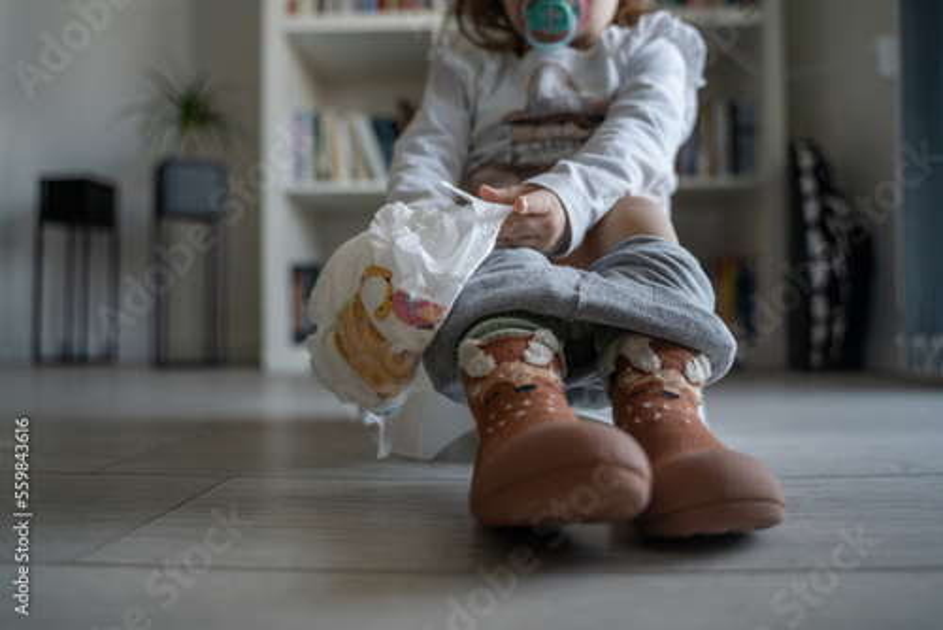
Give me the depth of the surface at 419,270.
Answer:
That's 0.646 meters.
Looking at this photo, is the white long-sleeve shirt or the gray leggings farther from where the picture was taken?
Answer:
It would be the white long-sleeve shirt.
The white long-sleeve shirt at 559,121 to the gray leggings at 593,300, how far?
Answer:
The distance is about 0.290 meters.
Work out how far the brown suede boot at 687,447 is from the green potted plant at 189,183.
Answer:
About 1.398 meters apart.
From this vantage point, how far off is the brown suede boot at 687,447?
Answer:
Maybe 0.581 meters.
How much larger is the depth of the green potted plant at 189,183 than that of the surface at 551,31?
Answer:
I'd say 0.956 meters.
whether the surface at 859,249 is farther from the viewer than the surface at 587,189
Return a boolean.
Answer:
True
